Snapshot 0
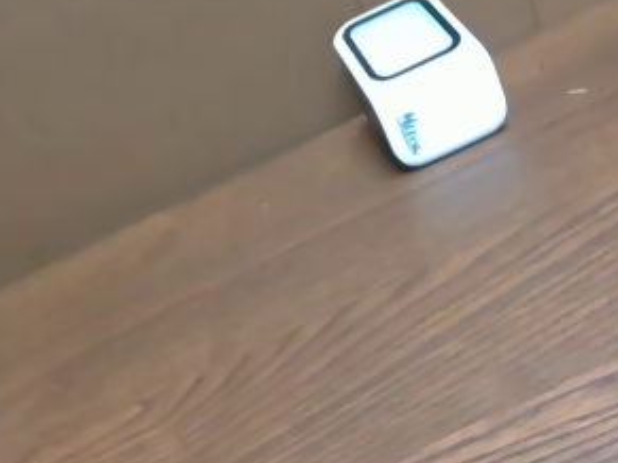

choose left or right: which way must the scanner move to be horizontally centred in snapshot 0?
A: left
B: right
A
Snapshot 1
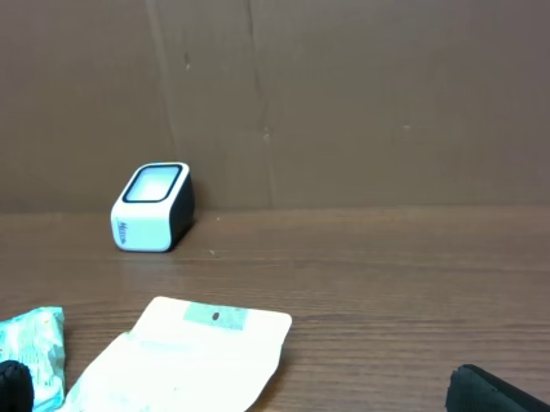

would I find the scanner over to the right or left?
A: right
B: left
B
